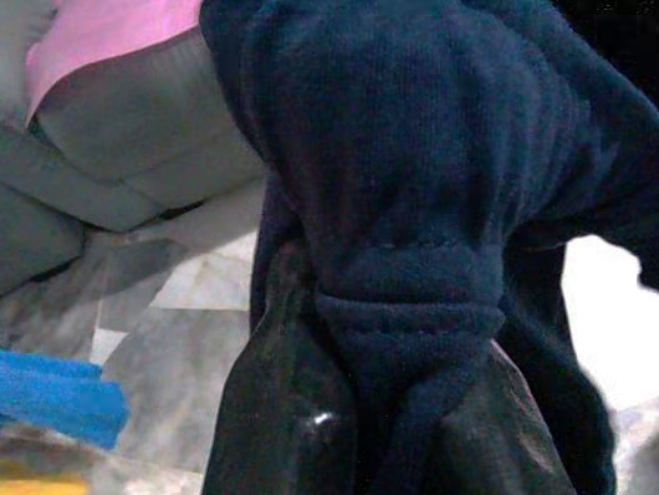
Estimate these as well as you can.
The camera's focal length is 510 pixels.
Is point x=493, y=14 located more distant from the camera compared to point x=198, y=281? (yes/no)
No.
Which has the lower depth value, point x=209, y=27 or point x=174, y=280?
Point x=209, y=27 sits closer.
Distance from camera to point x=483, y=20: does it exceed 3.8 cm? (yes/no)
Yes.
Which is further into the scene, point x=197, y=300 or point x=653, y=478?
I'd go with point x=197, y=300.
